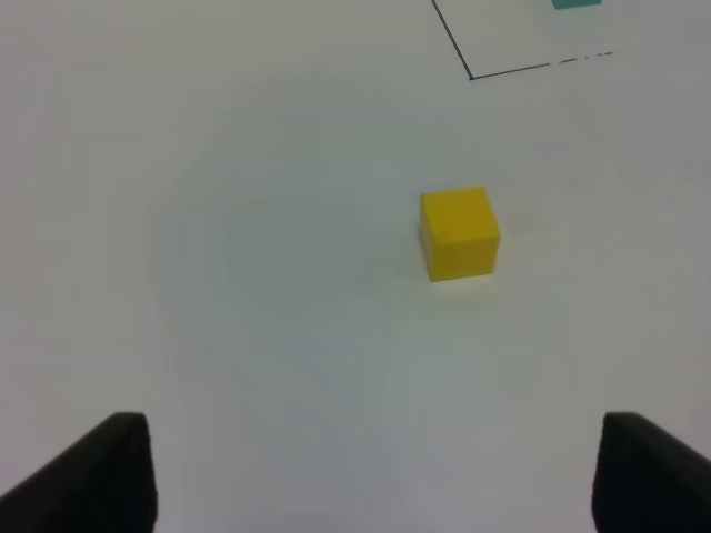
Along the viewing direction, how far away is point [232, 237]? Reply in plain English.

It's about 44.1 cm away.

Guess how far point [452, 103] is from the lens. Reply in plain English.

Somewhere near 51.2 cm.

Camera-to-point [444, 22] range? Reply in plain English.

Roughly 56.8 cm from the viewpoint.

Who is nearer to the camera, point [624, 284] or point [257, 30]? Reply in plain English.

It looks like point [624, 284] is nearer.

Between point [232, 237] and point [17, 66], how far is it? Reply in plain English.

Straight line: 25.2 cm.

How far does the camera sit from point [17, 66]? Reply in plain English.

Around 53.6 cm.

